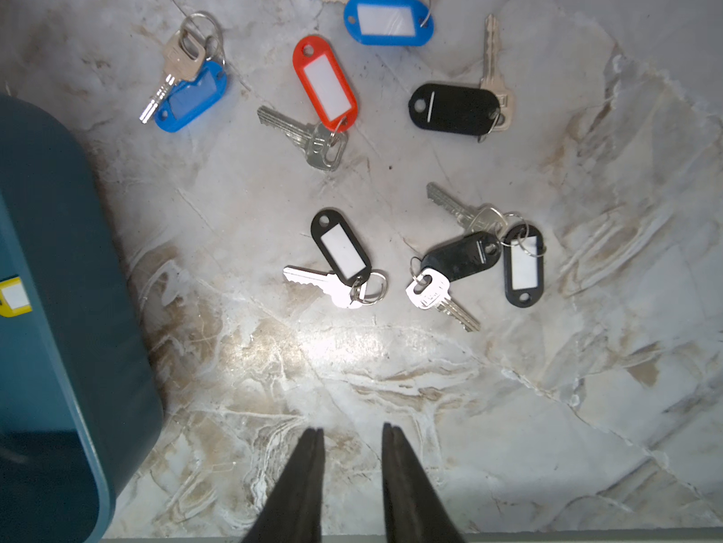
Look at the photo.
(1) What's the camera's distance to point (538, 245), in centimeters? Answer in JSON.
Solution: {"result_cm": 18.3}
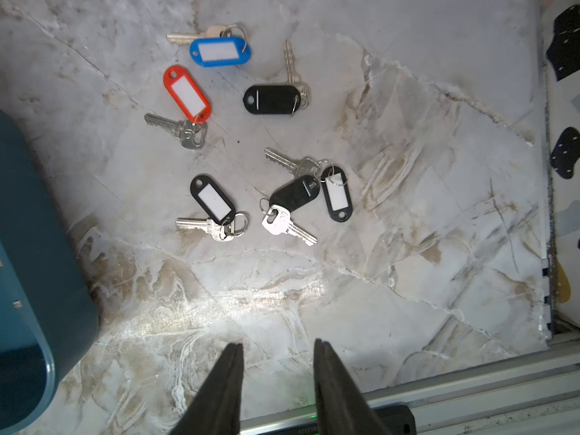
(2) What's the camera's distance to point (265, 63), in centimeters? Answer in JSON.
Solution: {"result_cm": 20.5}
